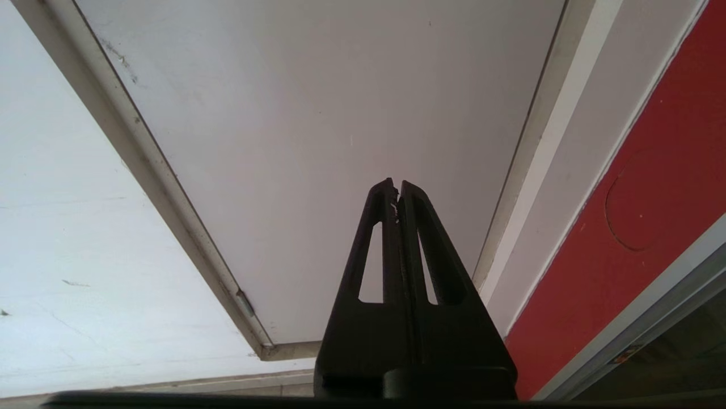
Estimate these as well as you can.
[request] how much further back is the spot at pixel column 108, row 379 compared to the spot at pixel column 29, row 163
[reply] That's about 57.4 cm.
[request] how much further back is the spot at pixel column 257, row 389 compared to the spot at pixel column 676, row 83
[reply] That's about 71.7 cm.
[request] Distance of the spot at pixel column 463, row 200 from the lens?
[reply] Around 63.0 cm.
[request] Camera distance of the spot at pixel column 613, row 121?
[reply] That's 48.3 cm.
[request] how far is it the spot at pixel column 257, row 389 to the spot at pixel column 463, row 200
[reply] Approximately 90.9 cm.
